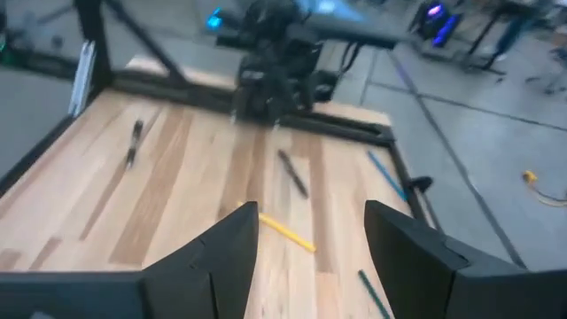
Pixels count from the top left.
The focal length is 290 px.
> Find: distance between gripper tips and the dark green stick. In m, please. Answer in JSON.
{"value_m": 0.43}
